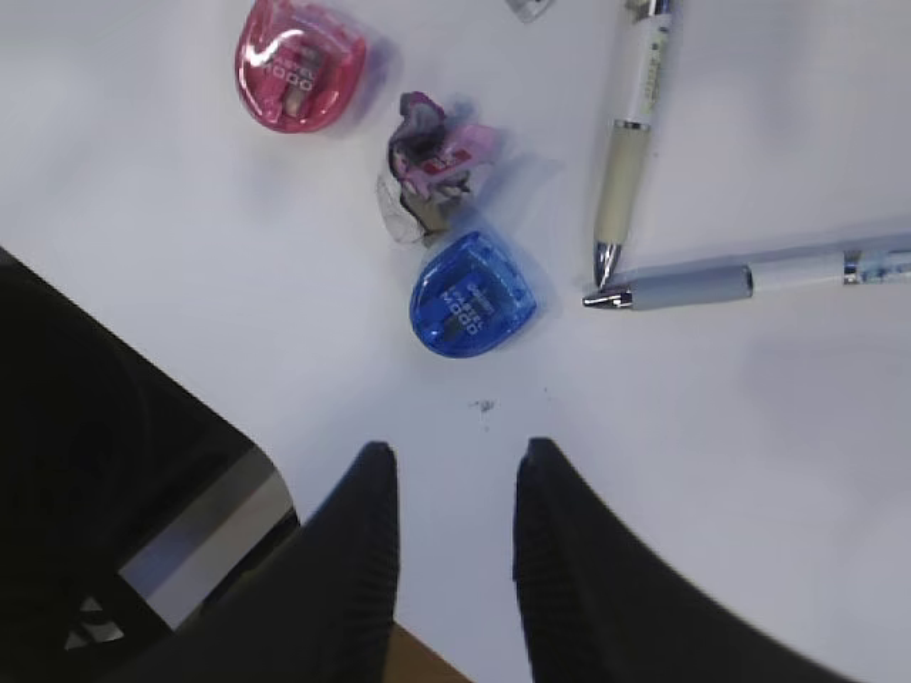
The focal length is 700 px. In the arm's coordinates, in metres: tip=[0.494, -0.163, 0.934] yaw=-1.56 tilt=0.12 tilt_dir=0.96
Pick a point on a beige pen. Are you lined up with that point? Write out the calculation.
Beige pen: pixel (636, 71)
Spot straight below the gripper: (480, 263)
Gap right in the image ≈ 0.048 m
Gap up in the image ≈ 0.060 m
Image right, in the arm's axes = (cos(yaw), sin(yaw)) = (cos(-1.56), sin(-1.56)) = (0.011, -1.000)
Image up, in the arm's axes = (-sin(yaw), cos(yaw)) = (1.000, 0.011)
Move = gap right · image right + gap up · image up = 0.048 · (0.011, -1.000) + 0.060 · (1.000, 0.011) = (0.061, -0.047) m
New position = tip + move = (0.494, -0.163) + (0.061, -0.047) = (0.555, -0.210) m
Length of the move = √(0.061² + (-0.047)²) = 0.077 m
Lined up (within 0.02 m)? 0.077 ≥ 0.02, so no
